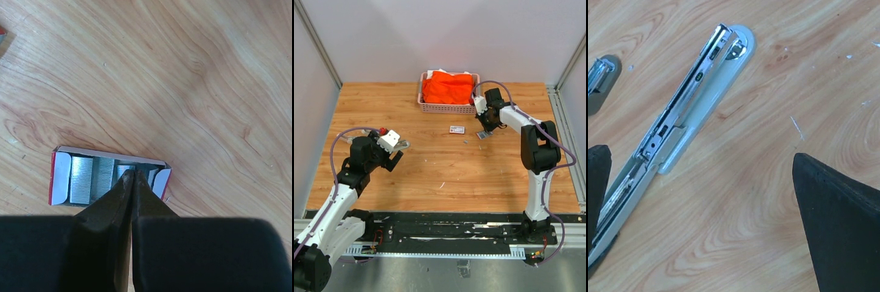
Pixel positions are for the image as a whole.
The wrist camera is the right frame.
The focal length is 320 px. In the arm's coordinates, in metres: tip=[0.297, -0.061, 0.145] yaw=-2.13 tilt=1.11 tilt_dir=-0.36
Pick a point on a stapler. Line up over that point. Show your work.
Stapler: pixel (689, 110)
Where the gripper would land: (757, 168)
Error right in the picture ≈ -0.057 m
Error up in the picture ≈ 0.049 m
Picture right, in the arm's axes = (cos(yaw), sin(yaw)) = (cos(-2.13), sin(-2.13)) = (-0.531, -0.848)
Picture up, in the arm's axes = (-sin(yaw), cos(yaw)) = (0.848, -0.531)
Move = error right · picture right + error up · picture up = -0.057 · (-0.531, -0.848) + 0.049 · (0.848, -0.531) = (0.072, 0.022) m
Target = tip + move = (0.297, -0.061) + (0.072, 0.022) = (0.369, -0.039) m
Distance to move = √(0.072² + 0.022²) = 0.075 m
Lined up before moving (within 0.02 m)? 0.075 ≥ 0.02, so no
